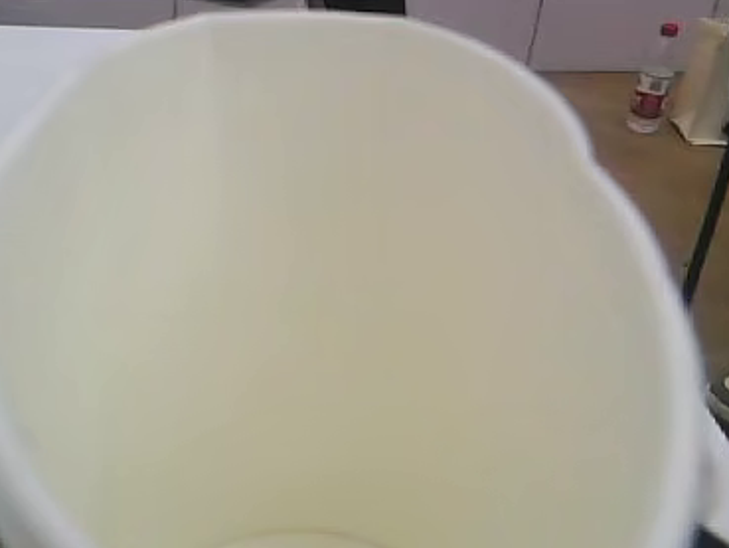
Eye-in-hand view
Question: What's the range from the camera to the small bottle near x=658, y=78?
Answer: 194 centimeters or so.

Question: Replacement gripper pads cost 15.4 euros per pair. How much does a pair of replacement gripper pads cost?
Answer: 15.4 euros per pair

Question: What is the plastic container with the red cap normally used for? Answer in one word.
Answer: Drinking

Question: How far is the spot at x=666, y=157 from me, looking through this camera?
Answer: The camera is 184 centimeters from the spot at x=666, y=157.

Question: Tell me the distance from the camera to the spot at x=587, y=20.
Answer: Somewhere near 203 centimeters.

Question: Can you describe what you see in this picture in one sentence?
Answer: A close-up view into a pale, empty-looking round container fills most of the picture, with a brown floor, a red-capped bottle and a light-colored bag behind it.

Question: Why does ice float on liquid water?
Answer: Ice floats because it is less dense than liquid water.

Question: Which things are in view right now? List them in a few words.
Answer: Pale round container, bottle, light-colored bag, white surface

